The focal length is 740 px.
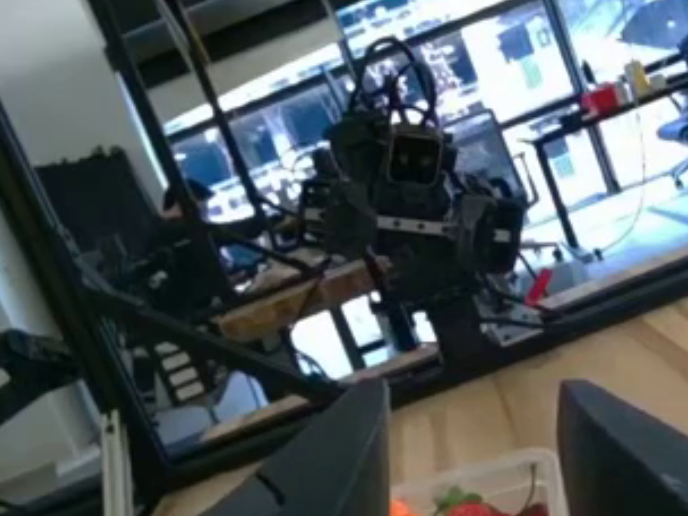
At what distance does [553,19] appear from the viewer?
4.274m

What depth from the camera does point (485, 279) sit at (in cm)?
64.0

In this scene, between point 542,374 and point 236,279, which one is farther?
point 236,279

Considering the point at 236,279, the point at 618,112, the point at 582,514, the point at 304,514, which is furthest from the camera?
the point at 618,112

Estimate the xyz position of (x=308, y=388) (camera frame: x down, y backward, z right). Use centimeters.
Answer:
(13.6, -77.3, -3.5)

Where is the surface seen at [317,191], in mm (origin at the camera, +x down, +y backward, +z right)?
(-56, -631, -20)

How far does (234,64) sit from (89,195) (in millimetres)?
1165

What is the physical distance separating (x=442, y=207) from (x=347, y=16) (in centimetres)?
414.0

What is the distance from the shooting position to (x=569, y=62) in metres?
4.274

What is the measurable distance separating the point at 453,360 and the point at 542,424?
171mm

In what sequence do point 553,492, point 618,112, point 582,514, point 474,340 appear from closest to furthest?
point 582,514 < point 553,492 < point 474,340 < point 618,112

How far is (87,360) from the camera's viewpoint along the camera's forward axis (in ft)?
2.534

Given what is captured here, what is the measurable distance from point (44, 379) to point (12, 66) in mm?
4048

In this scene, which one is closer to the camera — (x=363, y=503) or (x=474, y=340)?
(x=363, y=503)

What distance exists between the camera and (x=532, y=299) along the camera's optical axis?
84.2cm

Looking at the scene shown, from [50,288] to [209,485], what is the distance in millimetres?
252

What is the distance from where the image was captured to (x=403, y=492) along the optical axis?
0.426 m

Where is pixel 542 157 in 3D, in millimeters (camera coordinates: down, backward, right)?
(-582, -4202, 1148)

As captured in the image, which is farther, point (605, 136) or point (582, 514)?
point (605, 136)

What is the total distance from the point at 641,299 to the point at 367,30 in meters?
4.016

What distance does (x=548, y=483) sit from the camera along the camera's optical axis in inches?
15.57

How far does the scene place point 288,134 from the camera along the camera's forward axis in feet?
15.276

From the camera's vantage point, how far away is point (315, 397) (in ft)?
2.552
